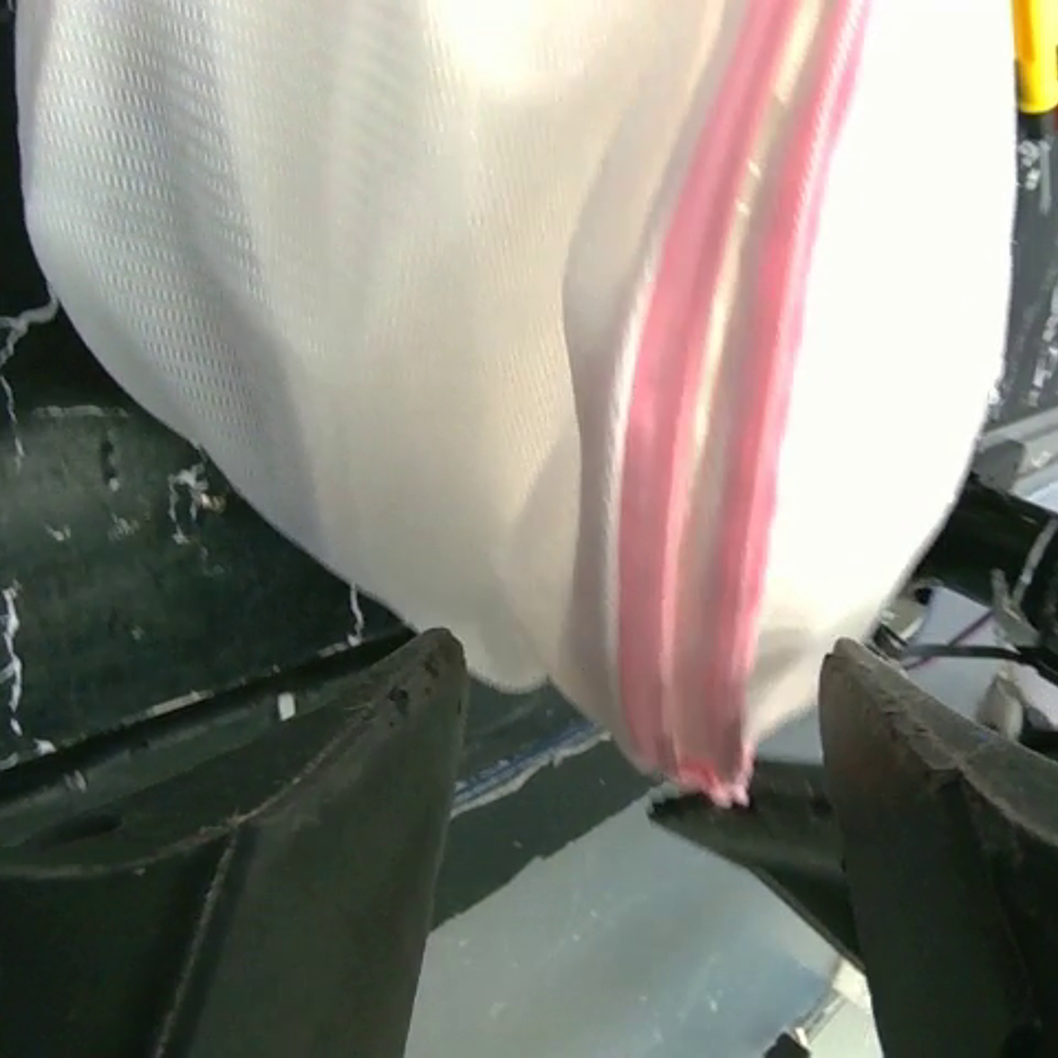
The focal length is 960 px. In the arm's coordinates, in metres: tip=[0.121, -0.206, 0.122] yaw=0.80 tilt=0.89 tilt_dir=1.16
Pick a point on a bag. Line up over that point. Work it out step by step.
Bag: at (536, 265)
Where the gripper would land: (637, 651)
Offset right in the image ≈ -0.001 m
Offset up in the image ≈ 0.057 m
Image right, in the arm's axes = (cos(yaw), sin(yaw)) = (cos(0.80), sin(0.80)) = (0.697, 0.717)
Image up, in the arm's axes = (-sin(yaw), cos(yaw)) = (-0.717, 0.697)
Move = offset right * image right + offset up * image up = -0.001 * (0.697, 0.717) + 0.057 * (-0.717, 0.697) = (-0.042, 0.039) m
Goal = tip + move = (0.121, -0.206) + (-0.042, 0.039) = (0.079, -0.167) m
Distance to move = sqrt((-0.042)^2 + 0.039^2) = 0.057 m
Lined up to begin with (within 0.02 m)? 0.057 >= 0.02, so no
